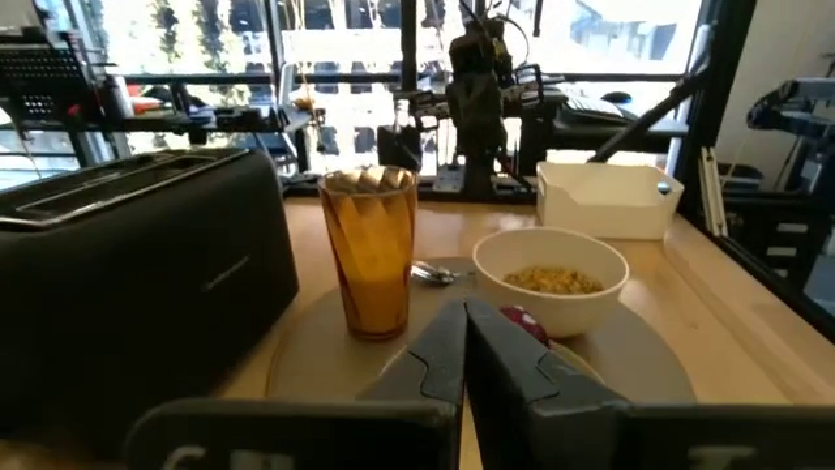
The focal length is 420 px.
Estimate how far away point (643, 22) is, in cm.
306.6
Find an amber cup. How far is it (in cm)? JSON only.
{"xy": [367, 256], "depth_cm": 37.6}
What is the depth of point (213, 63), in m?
3.49
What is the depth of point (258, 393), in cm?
35.7
